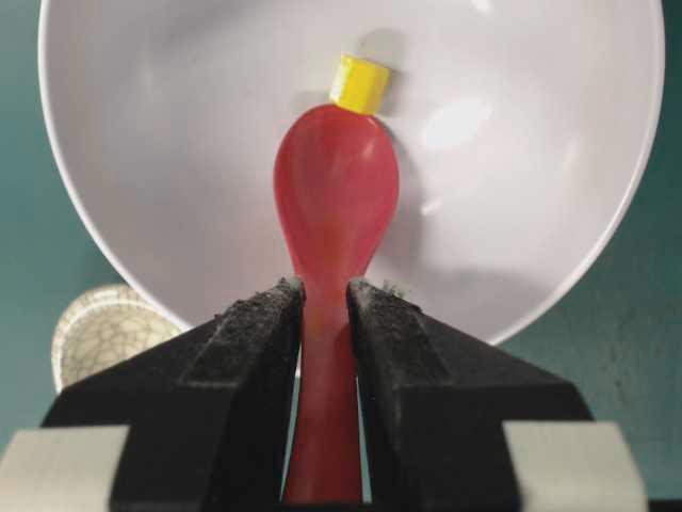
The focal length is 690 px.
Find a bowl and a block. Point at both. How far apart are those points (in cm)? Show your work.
Bowl: pixel (533, 213), depth ≈ 19.3 cm
Block: pixel (359, 84), depth ≈ 20.1 cm
Gap across the image ≈ 6.1 cm
Depth gap = 20.1 − 19.3 = 0.8 cm
Total distance = √(gap across the image² + depth gap²) = √(6.1² + 0.8²) = 6.2 cm
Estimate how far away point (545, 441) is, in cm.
7.6
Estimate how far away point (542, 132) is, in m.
0.196
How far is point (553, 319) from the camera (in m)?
0.249
